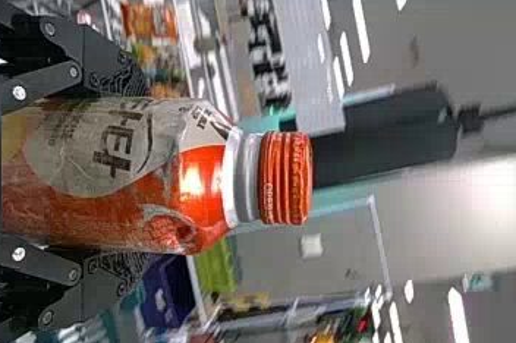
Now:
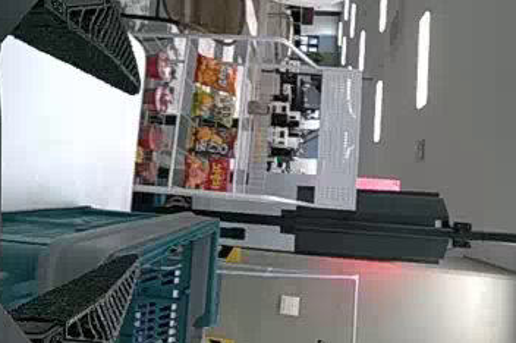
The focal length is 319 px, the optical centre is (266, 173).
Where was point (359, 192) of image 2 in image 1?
[347, 109]
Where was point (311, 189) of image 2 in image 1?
[293, 123]
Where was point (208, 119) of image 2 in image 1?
[158, 75]
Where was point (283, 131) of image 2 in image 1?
[271, 78]
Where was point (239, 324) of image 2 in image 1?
[267, 277]
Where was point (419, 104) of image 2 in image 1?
[400, 5]
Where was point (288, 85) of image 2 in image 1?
[262, 27]
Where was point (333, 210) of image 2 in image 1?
[322, 135]
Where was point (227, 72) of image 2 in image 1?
[163, 17]
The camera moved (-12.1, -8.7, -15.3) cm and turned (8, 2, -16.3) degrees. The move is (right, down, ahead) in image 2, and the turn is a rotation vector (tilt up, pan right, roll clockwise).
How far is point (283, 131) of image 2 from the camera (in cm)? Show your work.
In image 1: (271, 78)
Lens distortion: small
Without the rotation = (271, 78) rotated by (-8, -2, 16.3) degrees = (279, 128)
Parallax in x = 279 − 283 = -4 px, too small to triangulate
Depth ≈ 775.3 cm
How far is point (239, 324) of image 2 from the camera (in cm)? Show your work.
In image 1: (267, 277)
Lens distortion: small
Without the rotation = (267, 277) rotated by (-8, -2, 16.3) degrees = (218, 323)
Parallax in x = 218 − 239 = -21 px
Pixels from centre = 218 − 266 = -48 px
Depth = (focal length × move right − pixels from centre × move ahead) ÷ parallax = (319 × (-12.1) − (-48) × (-15.3)) ÷ (-21) = (-3859.9 − 734.4) ÷ (-21) = -4594.3 ÷ (-21) = 218.8 cm
